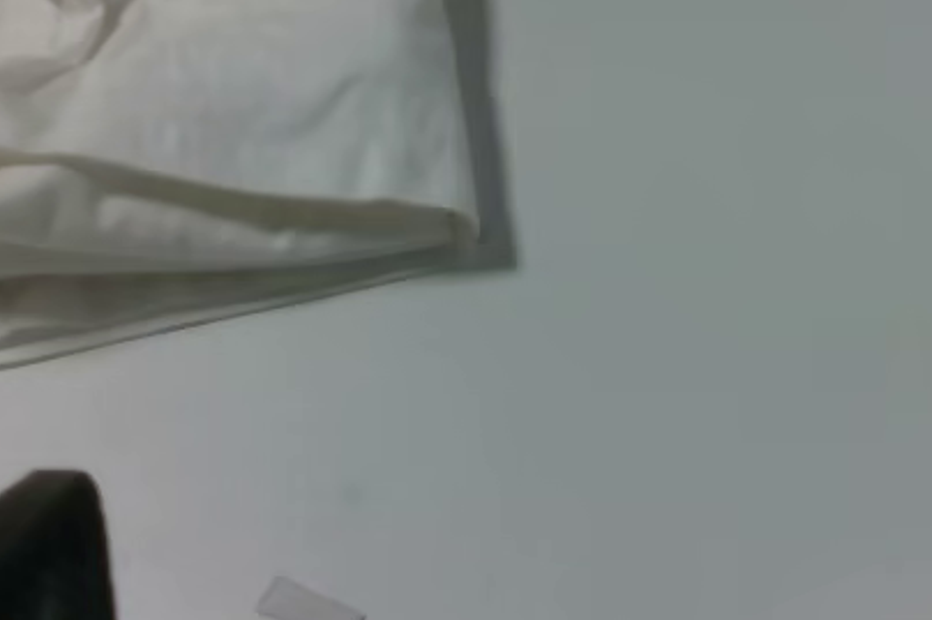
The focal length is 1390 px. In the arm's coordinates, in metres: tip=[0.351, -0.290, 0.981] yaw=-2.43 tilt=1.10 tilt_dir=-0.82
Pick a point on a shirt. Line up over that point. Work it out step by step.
Shirt: pixel (176, 81)
Spot straight below the gripper: below the image
Offset right in the image ~ -0.155 m
Offset up in the image ~ 0.278 m
Image right, in the arm's axes = (cos(yaw), sin(yaw)) = (cos(-2.43), sin(-2.43)) = (-0.757, -0.653)
Image up, in the arm's axes = (-sin(yaw), cos(yaw)) = (0.653, -0.757)
Move = offset right * image right + offset up * image up = -0.155 * (-0.757, -0.653) + 0.278 * (0.653, -0.757) = (0.299, -0.109) m
Target = tip + move = (0.351, -0.290) + (0.299, -0.109) = (0.650, -0.399) m
Distance to move = sqrt(0.299**2 + (-0.109)**2) = 0.318 m
Lined up before moving (within 0.02 m)? 0.318 >= 0.02, so no
